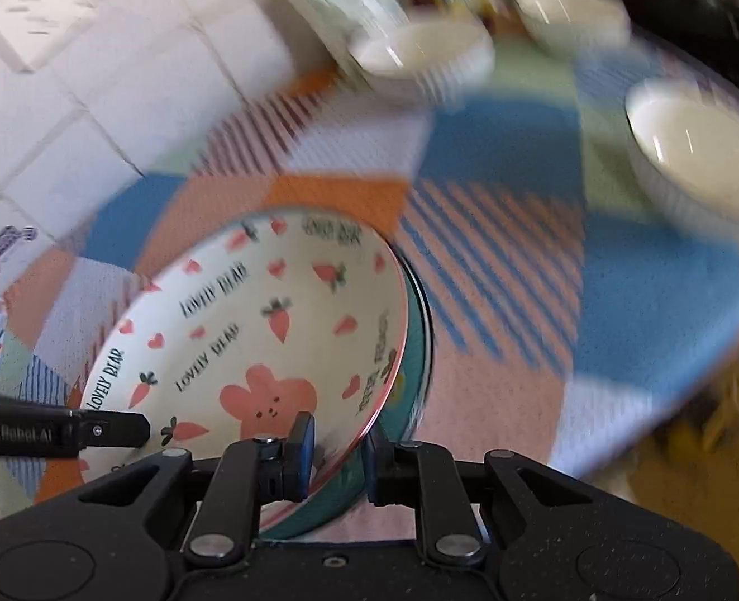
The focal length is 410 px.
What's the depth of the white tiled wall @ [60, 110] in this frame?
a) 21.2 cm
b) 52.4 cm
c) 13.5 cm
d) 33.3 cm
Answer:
d) 33.3 cm
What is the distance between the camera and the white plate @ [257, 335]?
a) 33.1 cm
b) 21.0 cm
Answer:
b) 21.0 cm
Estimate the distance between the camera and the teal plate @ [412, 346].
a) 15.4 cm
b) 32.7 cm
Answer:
a) 15.4 cm
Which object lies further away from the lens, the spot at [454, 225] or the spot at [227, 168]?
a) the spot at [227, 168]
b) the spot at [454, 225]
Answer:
a) the spot at [227, 168]
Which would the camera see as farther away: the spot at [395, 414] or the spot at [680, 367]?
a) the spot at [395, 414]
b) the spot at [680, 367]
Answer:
b) the spot at [680, 367]
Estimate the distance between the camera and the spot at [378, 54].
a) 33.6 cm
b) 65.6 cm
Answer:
a) 33.6 cm
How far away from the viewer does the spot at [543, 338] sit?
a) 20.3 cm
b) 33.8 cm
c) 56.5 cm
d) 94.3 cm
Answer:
a) 20.3 cm
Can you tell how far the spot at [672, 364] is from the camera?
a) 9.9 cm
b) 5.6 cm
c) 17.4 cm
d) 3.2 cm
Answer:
c) 17.4 cm
